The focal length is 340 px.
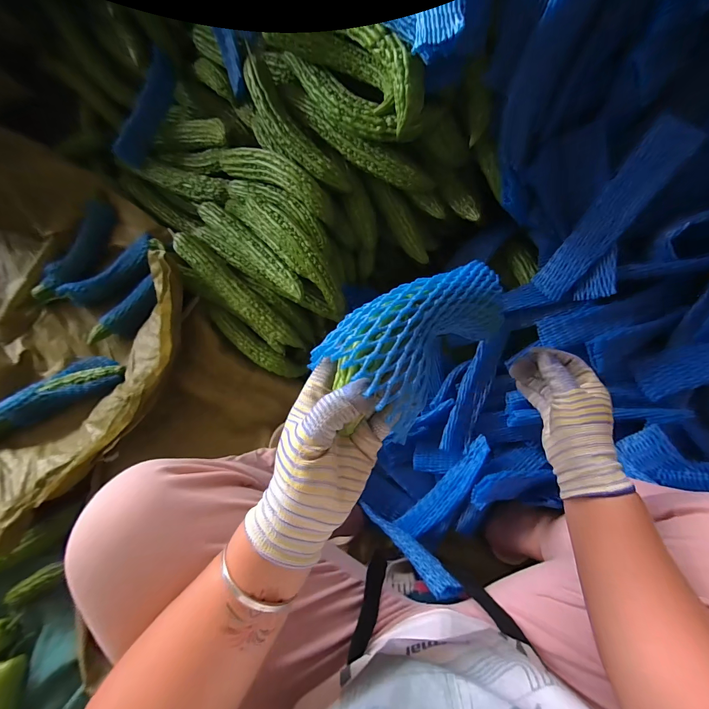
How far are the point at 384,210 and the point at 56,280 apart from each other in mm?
725

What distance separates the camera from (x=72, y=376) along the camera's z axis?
0.68 metres

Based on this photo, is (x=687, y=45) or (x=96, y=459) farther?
(x=96, y=459)

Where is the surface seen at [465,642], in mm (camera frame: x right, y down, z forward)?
(90, 234, 272)

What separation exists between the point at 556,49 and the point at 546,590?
24.08 inches

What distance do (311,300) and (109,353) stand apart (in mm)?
496

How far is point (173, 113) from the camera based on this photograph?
72.9cm

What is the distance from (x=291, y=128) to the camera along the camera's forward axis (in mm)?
523

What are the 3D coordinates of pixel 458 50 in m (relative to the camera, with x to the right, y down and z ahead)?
(0.126, -0.368, 0.407)

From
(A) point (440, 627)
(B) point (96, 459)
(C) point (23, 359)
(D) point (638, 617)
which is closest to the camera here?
(D) point (638, 617)

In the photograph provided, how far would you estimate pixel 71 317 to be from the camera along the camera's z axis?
0.77 meters

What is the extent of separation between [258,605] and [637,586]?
29.2cm

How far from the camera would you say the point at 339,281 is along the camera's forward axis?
55.5 cm

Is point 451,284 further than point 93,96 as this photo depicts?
No

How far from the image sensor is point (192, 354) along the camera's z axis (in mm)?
657

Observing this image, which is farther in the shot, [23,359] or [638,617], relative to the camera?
[23,359]

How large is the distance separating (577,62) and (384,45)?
22.6 cm

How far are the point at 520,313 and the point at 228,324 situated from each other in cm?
53.4

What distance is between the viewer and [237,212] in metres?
0.63

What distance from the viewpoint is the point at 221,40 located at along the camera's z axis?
1.916 ft

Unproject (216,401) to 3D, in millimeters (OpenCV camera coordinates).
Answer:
(-277, 94, 670)

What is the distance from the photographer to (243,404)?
26.52 inches

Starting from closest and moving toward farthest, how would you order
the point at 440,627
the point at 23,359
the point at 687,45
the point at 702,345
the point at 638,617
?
the point at 638,617
the point at 440,627
the point at 687,45
the point at 702,345
the point at 23,359
